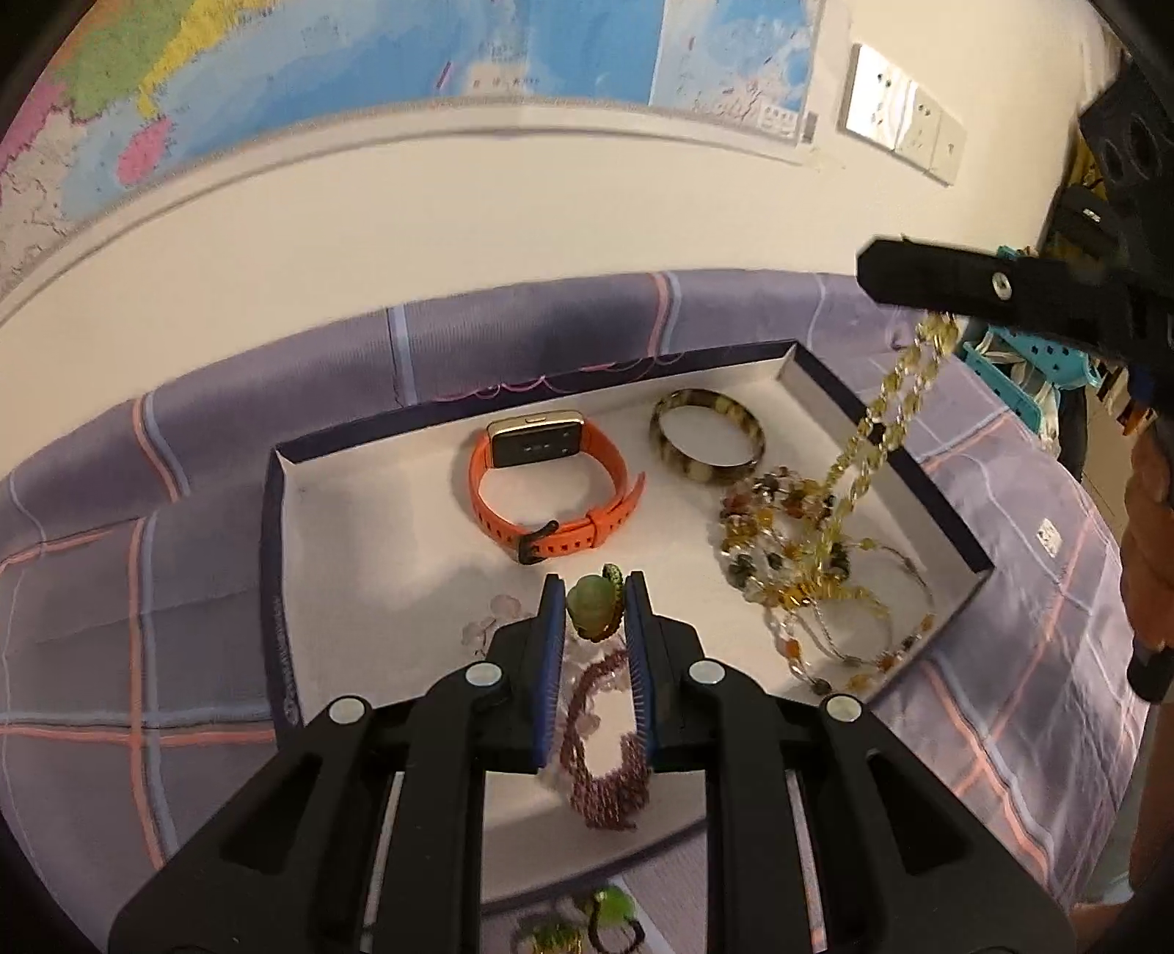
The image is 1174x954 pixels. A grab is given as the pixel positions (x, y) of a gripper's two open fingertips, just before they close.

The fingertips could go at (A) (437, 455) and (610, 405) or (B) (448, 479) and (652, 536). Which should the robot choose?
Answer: B

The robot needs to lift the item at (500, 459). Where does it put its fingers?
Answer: [[451, 484], [660, 495]]

